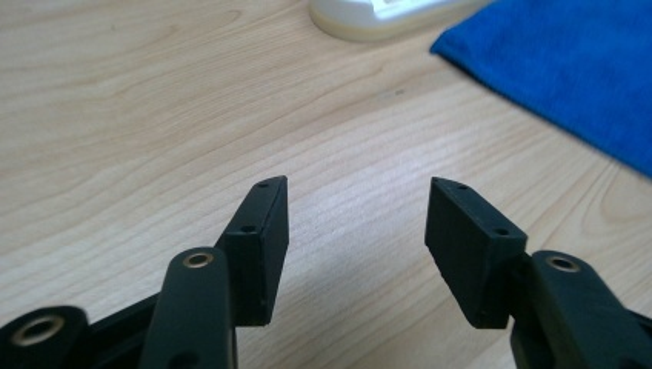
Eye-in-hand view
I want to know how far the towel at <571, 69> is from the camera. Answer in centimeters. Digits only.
22.4
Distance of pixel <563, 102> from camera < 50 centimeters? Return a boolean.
True
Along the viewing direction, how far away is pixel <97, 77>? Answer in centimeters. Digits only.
17.5
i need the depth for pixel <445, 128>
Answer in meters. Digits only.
0.184
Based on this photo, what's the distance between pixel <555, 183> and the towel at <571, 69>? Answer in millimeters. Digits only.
105
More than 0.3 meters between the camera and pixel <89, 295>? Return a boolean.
False
